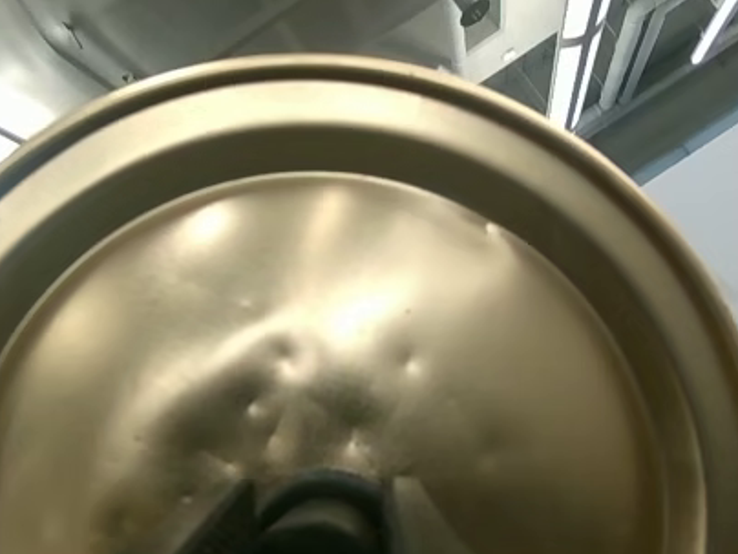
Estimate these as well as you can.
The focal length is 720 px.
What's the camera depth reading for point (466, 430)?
around 0.138 metres

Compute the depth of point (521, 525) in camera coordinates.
around 0.137 metres

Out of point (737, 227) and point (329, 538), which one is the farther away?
point (737, 227)

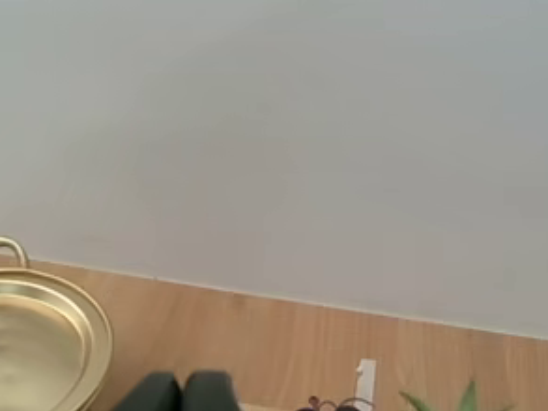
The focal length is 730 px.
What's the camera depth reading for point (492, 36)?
around 0.472 metres

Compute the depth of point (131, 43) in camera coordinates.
around 0.522 metres

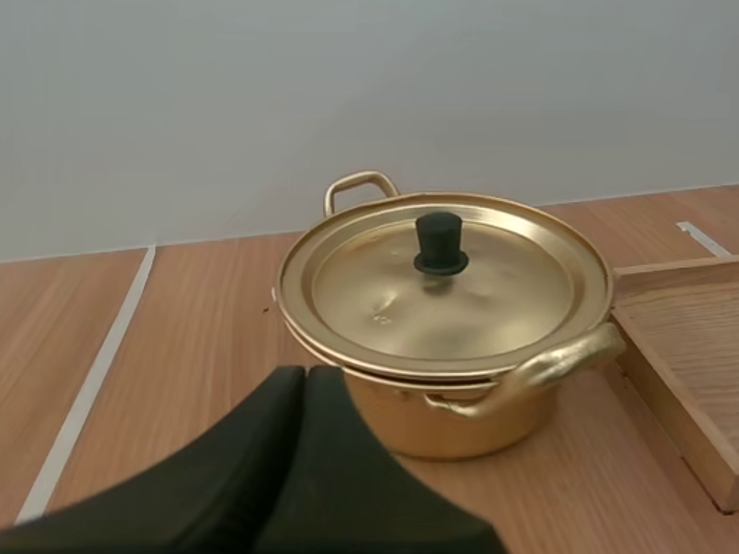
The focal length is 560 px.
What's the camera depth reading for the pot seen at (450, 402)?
around 0.233 metres

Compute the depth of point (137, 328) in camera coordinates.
around 0.393 metres

